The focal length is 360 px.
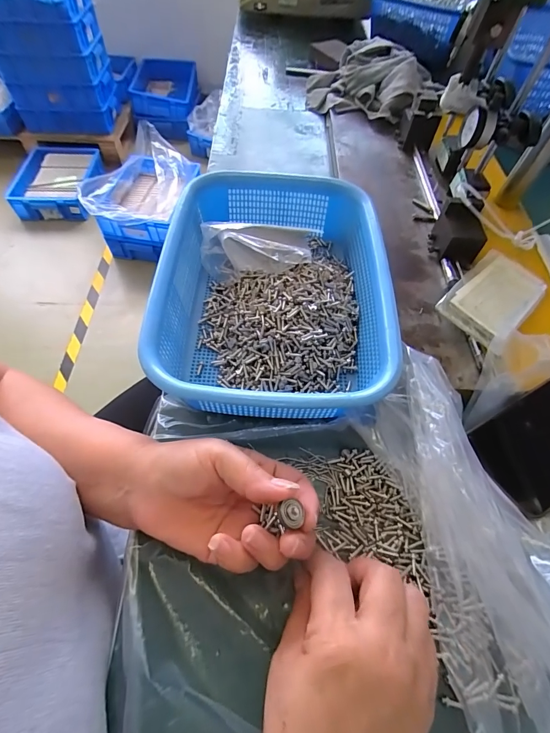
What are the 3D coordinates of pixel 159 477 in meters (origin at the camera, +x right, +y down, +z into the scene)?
(-0.079, 0.076, 0.246)

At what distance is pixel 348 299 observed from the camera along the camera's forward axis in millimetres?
379

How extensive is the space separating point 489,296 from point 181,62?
2.595 meters

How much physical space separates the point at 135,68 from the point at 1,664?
114.88 inches

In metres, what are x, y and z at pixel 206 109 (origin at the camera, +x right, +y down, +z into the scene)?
(-0.368, -1.389, 1.949)

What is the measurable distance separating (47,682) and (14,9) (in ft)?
8.439

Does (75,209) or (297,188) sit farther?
(75,209)

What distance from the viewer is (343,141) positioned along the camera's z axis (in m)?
0.565

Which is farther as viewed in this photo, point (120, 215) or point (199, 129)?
point (199, 129)

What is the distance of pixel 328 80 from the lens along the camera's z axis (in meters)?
0.646

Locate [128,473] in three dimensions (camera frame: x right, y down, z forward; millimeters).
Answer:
(-105, 76, 257)

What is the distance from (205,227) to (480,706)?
1.432 feet

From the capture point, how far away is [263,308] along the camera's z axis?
35.1cm

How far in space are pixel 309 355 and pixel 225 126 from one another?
509mm

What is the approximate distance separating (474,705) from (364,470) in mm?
157

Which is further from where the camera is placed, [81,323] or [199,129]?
[199,129]

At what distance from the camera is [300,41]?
80.8 centimetres

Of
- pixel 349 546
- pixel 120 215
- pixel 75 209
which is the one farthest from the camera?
pixel 75 209

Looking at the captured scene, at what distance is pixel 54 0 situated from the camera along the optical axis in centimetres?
160.2

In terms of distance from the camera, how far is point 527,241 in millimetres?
427

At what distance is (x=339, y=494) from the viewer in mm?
295

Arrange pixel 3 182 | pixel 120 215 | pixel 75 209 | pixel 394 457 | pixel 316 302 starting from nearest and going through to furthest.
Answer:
1. pixel 394 457
2. pixel 316 302
3. pixel 120 215
4. pixel 75 209
5. pixel 3 182

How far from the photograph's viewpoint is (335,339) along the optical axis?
354mm
